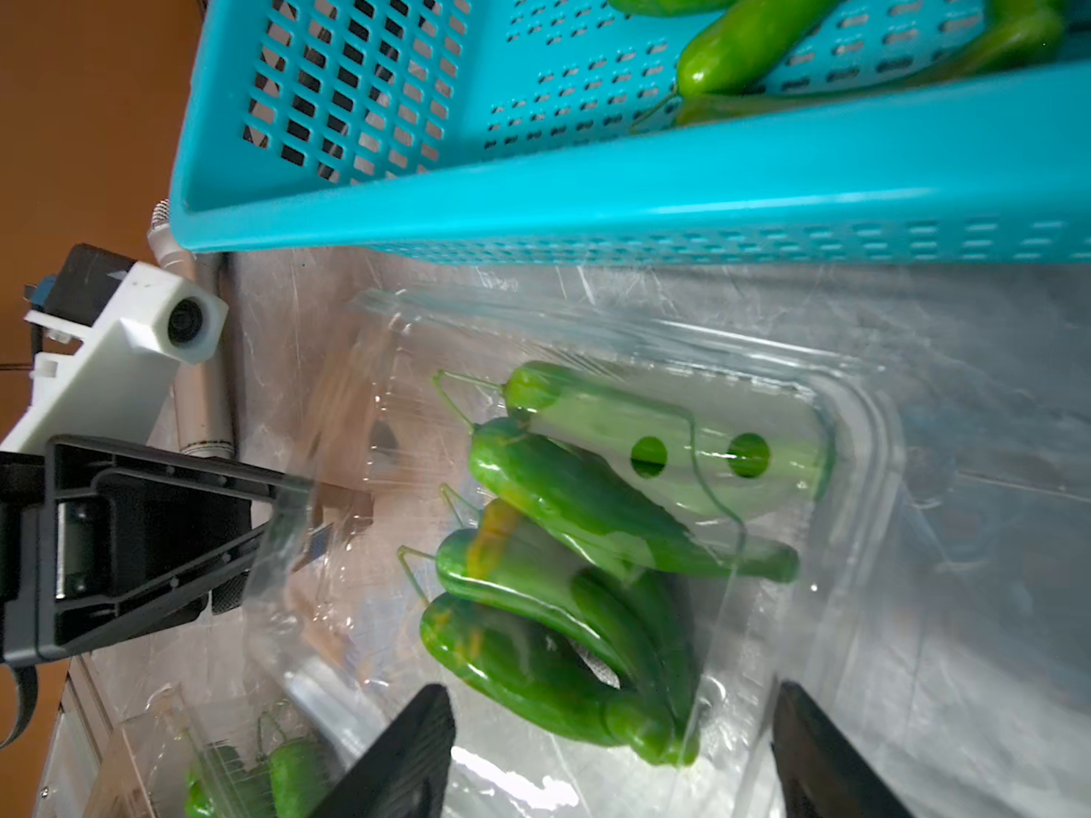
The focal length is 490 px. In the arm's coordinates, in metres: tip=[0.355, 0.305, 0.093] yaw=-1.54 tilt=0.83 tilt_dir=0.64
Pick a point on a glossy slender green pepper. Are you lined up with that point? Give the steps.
Glossy slender green pepper: pixel (508, 655)
Where the gripper would land, going straight down: (741, 639)
Gap right in the image ≈ -0.061 m
Gap up in the image ≈ -0.004 m
Image right, in the arm's axes = (cos(yaw), sin(yaw)) = (cos(-1.54), sin(-1.54)) = (0.031, -1.000)
Image up, in the arm's axes = (-sin(yaw), cos(yaw)) = (1.000, 0.031)
Move = gap right · image right + gap up · image up = -0.061 · (0.031, -1.000) + (-0.004) · (1.000, 0.031) = (-0.006, 0.061) m
New position = tip + move = (0.355, 0.305) + (-0.006, 0.061) = (0.349, 0.366) m
Length of the move = √((-0.006)² + 0.061²) = 0.061 m
Lined up (within 0.02 m)? 0.061 ≥ 0.02, so no
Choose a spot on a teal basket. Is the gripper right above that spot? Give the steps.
Teal basket: pixel (430, 130)
Where the gripper would land, going straight down: (741, 639)
Gap right in the image ≈ -0.143 m
Gap up in the image ≈ 0.219 m
Image right, in the arm's axes = (cos(yaw), sin(yaw)) = (cos(-1.54), sin(-1.54)) = (0.031, -1.000)
Image up, in the arm's axes = (-sin(yaw), cos(yaw)) = (1.000, 0.031)
Move = gap right · image right + gap up · image up = -0.143 · (0.031, -1.000) + 0.219 · (1.000, 0.031) = (0.215, 0.150) m
New position = tip + move = (0.355, 0.305) + (0.215, 0.150) = (0.570, 0.455) m
Length of the move = √(0.215² + 0.150²) = 0.262 m
Lined up (within 0.02 m)? 0.262 ≥ 0.02, so no
